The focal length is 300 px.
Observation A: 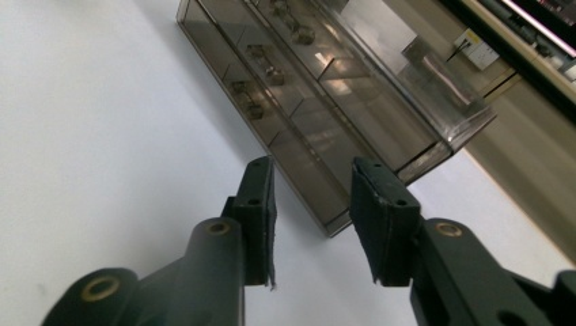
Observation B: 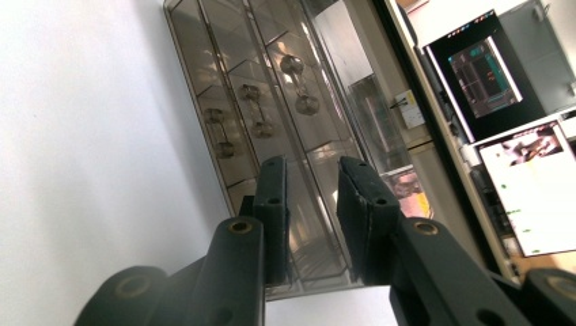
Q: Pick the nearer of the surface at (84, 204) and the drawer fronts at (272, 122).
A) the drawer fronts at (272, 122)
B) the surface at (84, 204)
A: B)
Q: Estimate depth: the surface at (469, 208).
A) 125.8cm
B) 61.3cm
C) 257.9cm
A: A)
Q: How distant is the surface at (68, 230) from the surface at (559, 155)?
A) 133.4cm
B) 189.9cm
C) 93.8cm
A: B)
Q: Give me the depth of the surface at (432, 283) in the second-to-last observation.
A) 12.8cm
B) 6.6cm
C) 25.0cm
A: B)
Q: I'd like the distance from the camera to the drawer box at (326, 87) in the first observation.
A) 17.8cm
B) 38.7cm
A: A)
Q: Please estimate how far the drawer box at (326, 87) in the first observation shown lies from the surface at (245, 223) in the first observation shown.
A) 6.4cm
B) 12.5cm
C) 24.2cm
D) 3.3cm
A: B)
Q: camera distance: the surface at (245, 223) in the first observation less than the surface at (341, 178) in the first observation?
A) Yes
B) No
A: A)
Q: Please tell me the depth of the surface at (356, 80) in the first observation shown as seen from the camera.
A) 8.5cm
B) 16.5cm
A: B)
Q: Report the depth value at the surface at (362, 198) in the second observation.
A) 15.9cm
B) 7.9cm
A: B)
